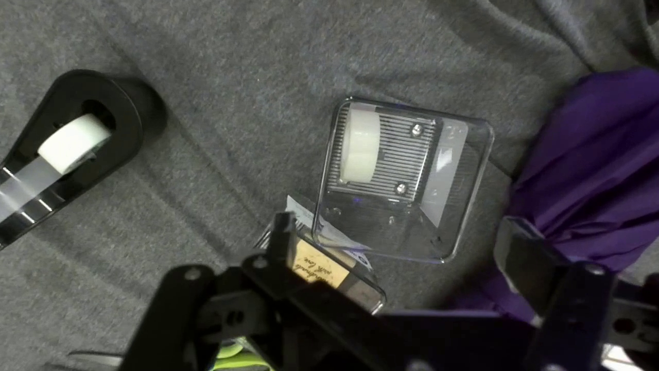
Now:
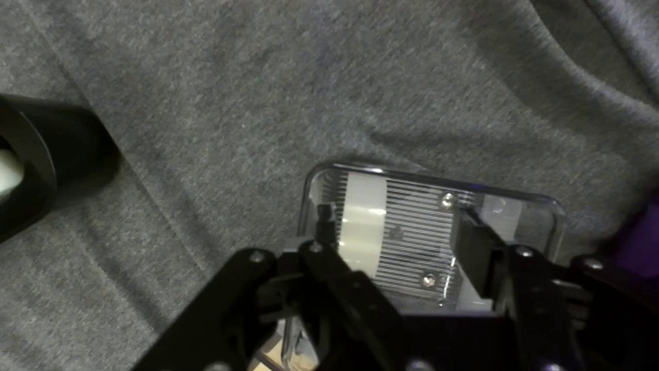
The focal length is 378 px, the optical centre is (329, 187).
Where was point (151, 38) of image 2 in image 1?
[181, 18]
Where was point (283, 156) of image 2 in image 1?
[291, 100]
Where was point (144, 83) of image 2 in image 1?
[180, 53]
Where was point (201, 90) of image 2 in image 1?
[224, 55]
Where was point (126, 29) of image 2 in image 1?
[161, 12]
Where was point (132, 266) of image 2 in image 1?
[183, 197]
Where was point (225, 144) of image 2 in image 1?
[246, 95]
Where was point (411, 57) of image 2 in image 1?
[380, 15]
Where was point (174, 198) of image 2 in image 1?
[212, 140]
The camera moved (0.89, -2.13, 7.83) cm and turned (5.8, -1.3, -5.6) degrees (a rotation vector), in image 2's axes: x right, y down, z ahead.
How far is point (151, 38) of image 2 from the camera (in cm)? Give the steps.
In image 1: (181, 18)
Lens distortion: small
Corrected for the turn = (181, 18) rotated by (-5.8, 1.3, 5.6) degrees = (211, 51)
Parallax in x = 211 − 151 = 60 px
Pixels from centre = 211 − 329 = -118 px
Depth = (focal length × move right − pixels from centre × move ahead) / parallax = (378 × 0.89 − (-118) × 7.83) / 60 = (336.42 − (-923.94)) / 60 = 1260.36 / 60 = 21.0 cm
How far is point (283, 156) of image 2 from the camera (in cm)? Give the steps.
In image 1: (291, 100)
Lens distortion: small
Corrected for the turn = (291, 100) rotated by (-5.8, 1.3, 5.6) degrees = (307, 137)
Parallax in x = 307 − 283 = 24 px
Pixels from centre = 307 − 329 = -22 px
Depth = (focal length × move right − pixels from centre × move ahead) / parallax = (378 × 0.89 − (-22) × 7.83) / 24 = (336.42 − (-172.26)) / 24 = 508.68 / 24 = 21.2 cm
